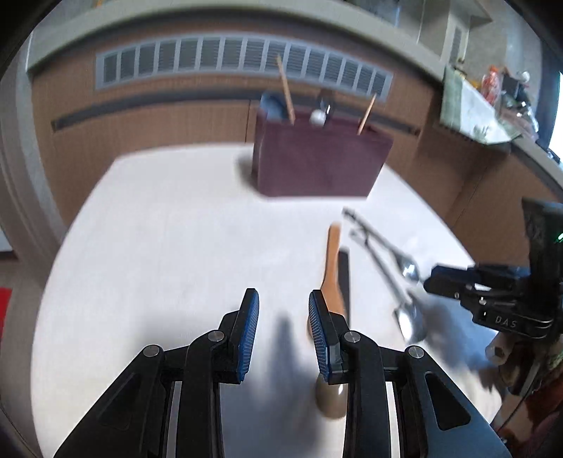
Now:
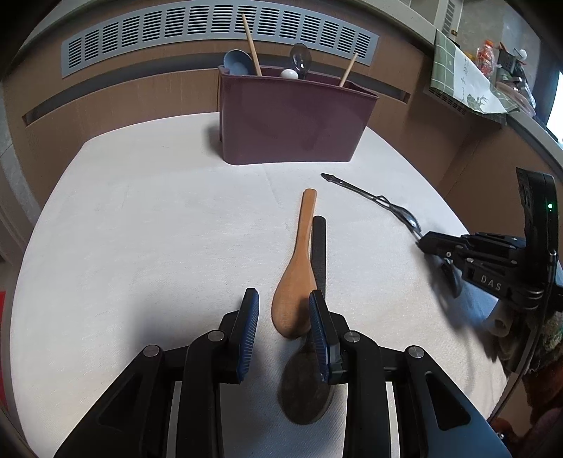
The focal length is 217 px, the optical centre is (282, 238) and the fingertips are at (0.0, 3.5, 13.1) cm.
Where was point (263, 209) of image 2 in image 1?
[296, 240]
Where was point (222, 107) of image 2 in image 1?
[259, 146]
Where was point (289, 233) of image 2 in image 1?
[318, 265]
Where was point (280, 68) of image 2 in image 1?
[309, 111]
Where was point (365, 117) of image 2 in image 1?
[383, 158]
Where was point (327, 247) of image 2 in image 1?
[351, 279]
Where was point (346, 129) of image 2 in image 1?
[366, 169]
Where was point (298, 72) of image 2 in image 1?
[325, 115]
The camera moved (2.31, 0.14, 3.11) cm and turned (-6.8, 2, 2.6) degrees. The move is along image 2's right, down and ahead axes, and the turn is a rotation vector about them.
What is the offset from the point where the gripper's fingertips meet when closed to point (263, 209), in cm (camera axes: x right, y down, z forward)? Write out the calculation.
Match in image 1: (296, 240)
Lens distortion: small
With the camera's turn undone = (296, 240) rotated by (6.8, -2, -2.6) degrees = (288, 214)
Disparity in x = 288 - 263 = 25 px
Pixels from centre = 288 - 282 = 6 px
Depth = (focal length × move right - pixels from centre × move ahead) / disparity = (217 × 2.31 - 6 × 3.11) / 25 = (501.27 - 18.66) / 25 = 482.61 / 25 = 19.3 cm
Right of the camera = (x - centre x) × depth / focal length = (263 - 282) × 19.3 / 217 = -1.7 cm
Down from the camera = (y - centre y) × depth / focal length = (209 - 238) × 19.3 / 217 = -2.6 cm
From the fingertips = (right, down, depth) - fingertips = (-1.7, -2.6, 19.3) - (0.0, 3.5, 13.1) = (-1.7, -6.1, 6.2) cm
Between the fingers? no
